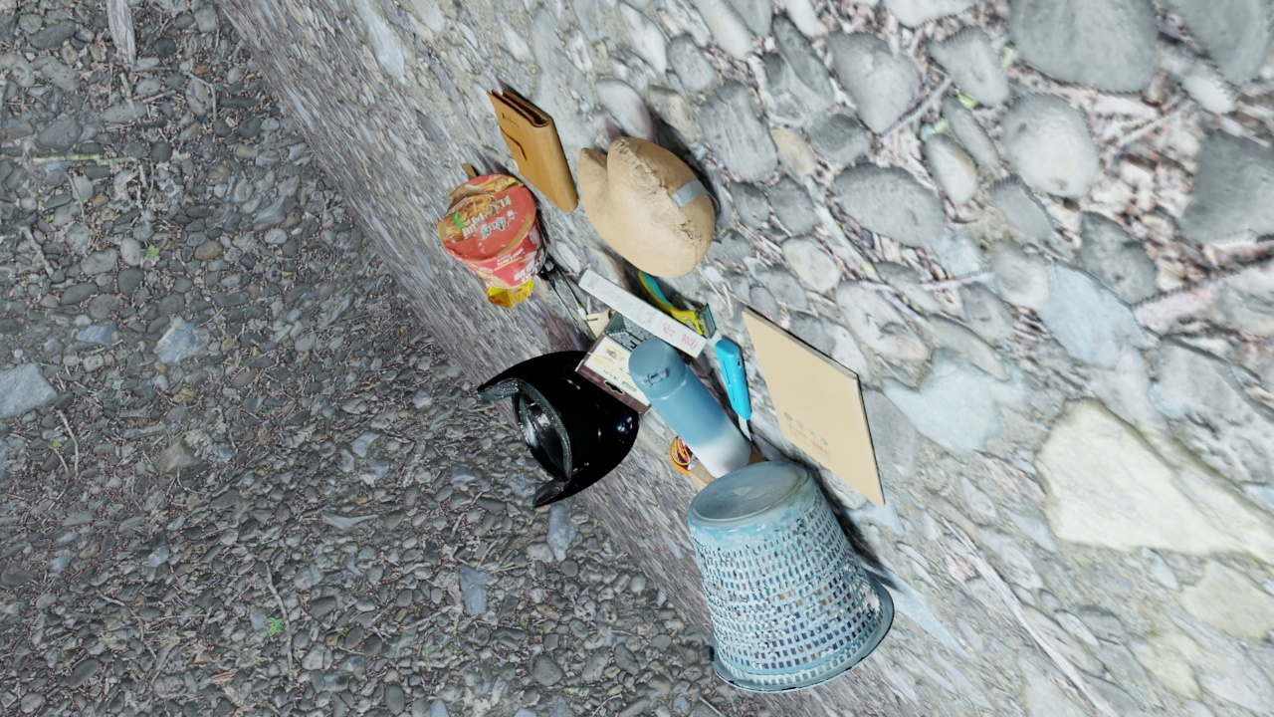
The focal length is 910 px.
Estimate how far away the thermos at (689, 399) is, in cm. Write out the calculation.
Edges: (639, 344), (735, 469)
Actual span across the view ≈ 19.0 cm
Apparent span = √((735 - 639)² + (469 - 344)²) = 158 px
Depth = focal length · actual span / apparent span = 910 · 19.0 / 158 = 109.4 cm
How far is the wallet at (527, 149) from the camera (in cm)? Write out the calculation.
Edges: (515, 91), (557, 206)
Actual span across the view ≈ 14.1 cm
Apparent span = √((557 - 515)² + (206 - 91)²) = 122 px
Depth = focal length · actual span / apparent span = 910 · 14.1 / 122 = 105.2 cm
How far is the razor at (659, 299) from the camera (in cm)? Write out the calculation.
Edges: (638, 279), (715, 327)
Actual span across the view ≈ 10.1 cm
Apparent span = √((715 - 638)² + (327 - 279)²) = 91 px
Depth = focal length · actual span / apparent span = 910 · 10.1 / 91 = 101.0 cm
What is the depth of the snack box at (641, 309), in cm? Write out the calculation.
Edges: (580, 277), (702, 350)
Actual span across the view ≈ 16.6 cm
Apparent span = √((702 - 580)² + (350 - 277)²) = 142 px
Depth = focal length · actual span / apparent span = 910 · 16.6 / 142 = 106.4 cm
